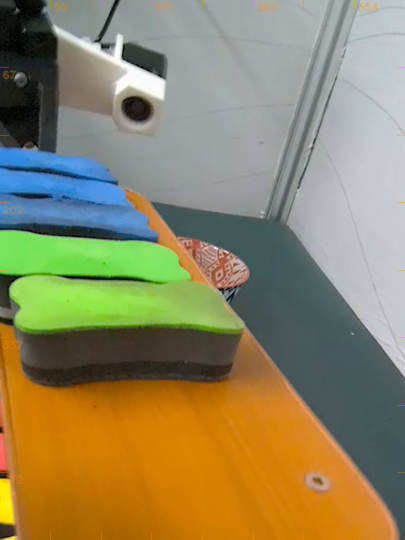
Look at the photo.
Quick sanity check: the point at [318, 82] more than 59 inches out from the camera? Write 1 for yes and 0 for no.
0
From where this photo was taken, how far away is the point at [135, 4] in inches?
31.6 inches
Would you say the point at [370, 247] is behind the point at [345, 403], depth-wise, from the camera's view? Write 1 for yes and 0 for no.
1
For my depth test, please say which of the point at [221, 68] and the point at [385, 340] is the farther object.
the point at [221, 68]
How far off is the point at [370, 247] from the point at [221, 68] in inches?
14.2 inches
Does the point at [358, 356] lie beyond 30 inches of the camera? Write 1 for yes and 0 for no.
0
